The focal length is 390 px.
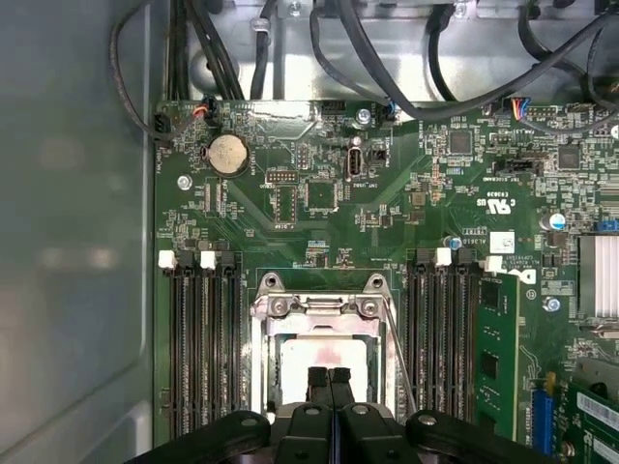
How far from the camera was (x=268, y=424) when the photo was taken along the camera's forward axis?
107 millimetres

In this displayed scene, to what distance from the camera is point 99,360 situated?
156 millimetres

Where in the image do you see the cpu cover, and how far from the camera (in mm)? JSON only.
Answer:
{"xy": [319, 327], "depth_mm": 195}

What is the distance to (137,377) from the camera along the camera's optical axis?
0.622 feet

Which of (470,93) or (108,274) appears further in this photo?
(470,93)

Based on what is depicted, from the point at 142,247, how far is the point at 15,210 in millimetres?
87

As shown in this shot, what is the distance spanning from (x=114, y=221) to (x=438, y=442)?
0.150 m

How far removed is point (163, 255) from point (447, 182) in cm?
14.9

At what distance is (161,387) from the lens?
20.1 centimetres

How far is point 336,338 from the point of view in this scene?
0.638ft

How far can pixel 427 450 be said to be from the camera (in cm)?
10.5

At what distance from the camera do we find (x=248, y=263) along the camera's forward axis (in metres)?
0.203

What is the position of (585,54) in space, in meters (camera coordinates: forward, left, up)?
(0.198, -0.145, 0.095)

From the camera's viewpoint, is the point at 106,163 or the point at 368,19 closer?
the point at 106,163

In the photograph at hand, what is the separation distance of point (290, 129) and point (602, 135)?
166 mm

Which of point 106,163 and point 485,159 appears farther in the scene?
point 485,159

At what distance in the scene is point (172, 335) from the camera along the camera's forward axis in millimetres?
199

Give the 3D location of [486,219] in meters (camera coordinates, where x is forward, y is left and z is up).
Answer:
(0.202, -0.095, 0.009)
